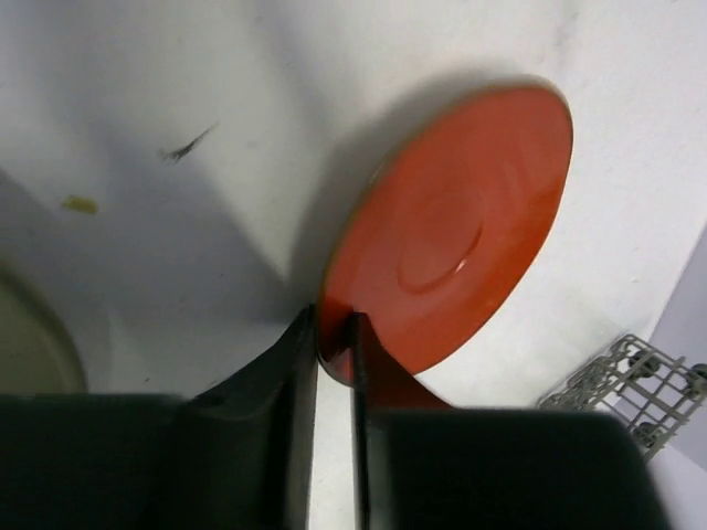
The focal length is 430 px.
Is pixel 137,117 farther from the camera than pixel 462,159, or is it the other way around? -> pixel 462,159
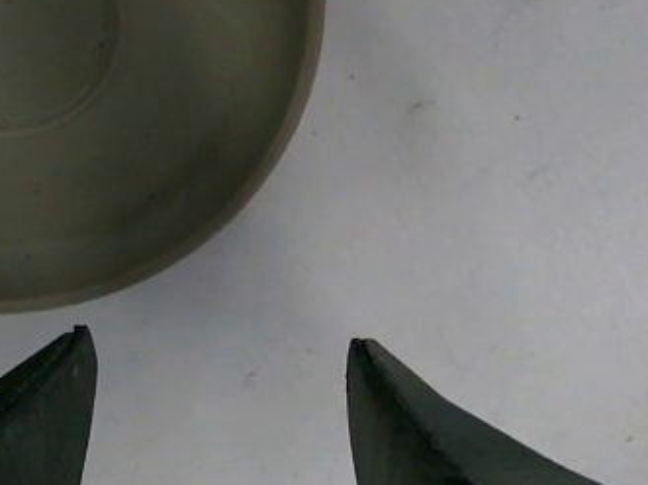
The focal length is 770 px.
Is pixel 310,331 farther from the camera than pixel 312,94, or is it the other way around? -> pixel 310,331
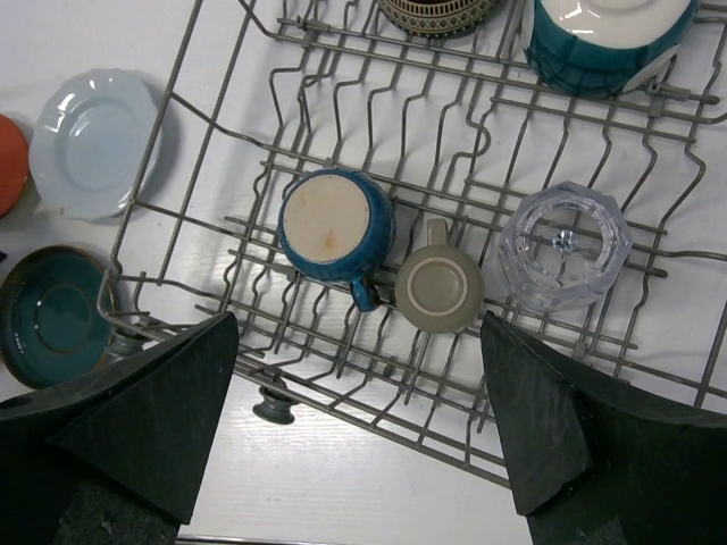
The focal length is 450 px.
Is pixel 643,25 farther from the camera than pixel 653,169, or is it the other way around? -> pixel 653,169
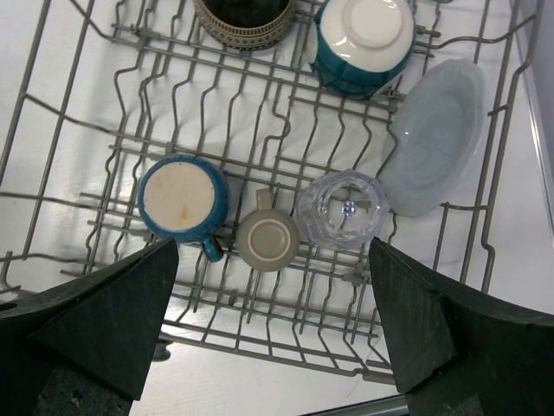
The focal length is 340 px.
Is pixel 542,48 farther from the camera than pixel 35,216, or is it the other way around? -> pixel 542,48
